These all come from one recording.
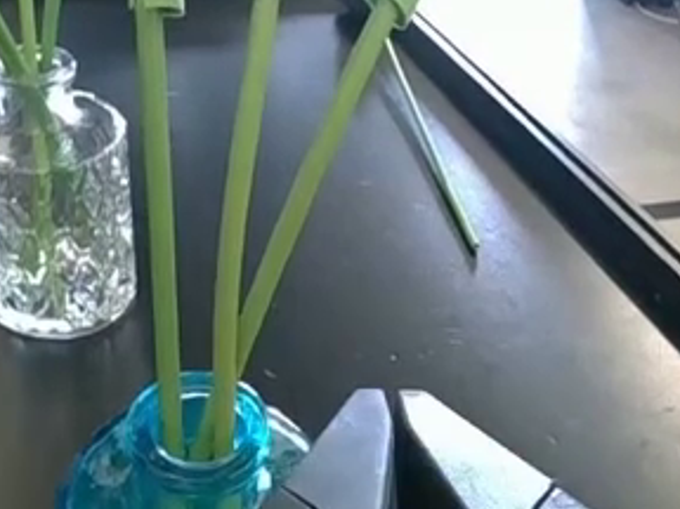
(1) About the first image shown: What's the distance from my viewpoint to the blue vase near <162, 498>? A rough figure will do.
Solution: Approximately 15 cm.
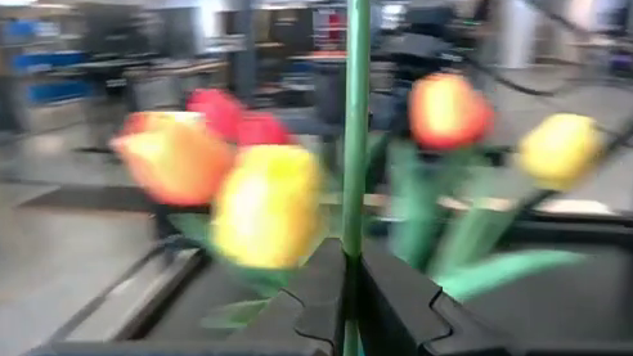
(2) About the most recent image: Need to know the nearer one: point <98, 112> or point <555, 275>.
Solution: Point <555, 275>, I think.
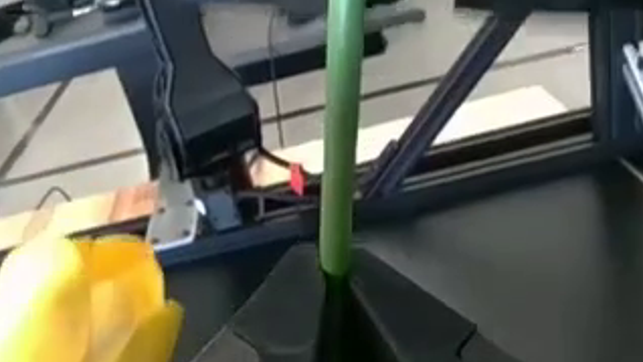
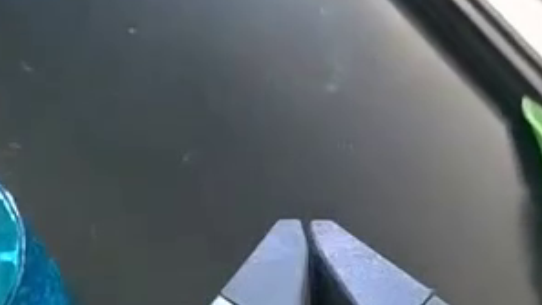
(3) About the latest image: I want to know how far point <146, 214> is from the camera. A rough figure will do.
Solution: The depth is 26 cm.
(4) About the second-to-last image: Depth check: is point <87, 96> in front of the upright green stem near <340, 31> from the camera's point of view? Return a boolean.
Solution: false
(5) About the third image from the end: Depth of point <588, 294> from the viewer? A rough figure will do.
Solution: It's roughly 56 cm from the lens.
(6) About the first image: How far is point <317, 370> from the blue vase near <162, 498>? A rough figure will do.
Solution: The distance is about 17 cm.
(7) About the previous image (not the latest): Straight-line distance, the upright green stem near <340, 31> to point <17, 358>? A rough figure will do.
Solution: Estimated: 6 cm.
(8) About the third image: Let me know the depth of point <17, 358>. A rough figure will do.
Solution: Its depth is about 9 cm.
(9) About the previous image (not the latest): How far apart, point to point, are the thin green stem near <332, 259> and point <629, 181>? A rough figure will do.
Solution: Approximately 55 cm.
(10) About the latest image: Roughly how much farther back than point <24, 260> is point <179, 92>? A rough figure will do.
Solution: 12 cm behind.
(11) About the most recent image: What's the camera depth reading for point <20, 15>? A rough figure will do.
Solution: It's 29 cm away.
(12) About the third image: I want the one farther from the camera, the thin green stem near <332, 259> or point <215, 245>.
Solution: Farther: point <215, 245>
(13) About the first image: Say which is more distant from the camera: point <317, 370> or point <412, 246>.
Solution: Looks like point <412, 246>.
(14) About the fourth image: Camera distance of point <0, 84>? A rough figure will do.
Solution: 28 cm, roughly.
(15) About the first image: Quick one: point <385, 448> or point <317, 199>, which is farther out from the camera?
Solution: Point <317, 199> sits farther back.
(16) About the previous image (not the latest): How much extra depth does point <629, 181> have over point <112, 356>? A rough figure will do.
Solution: Close to 48 cm.
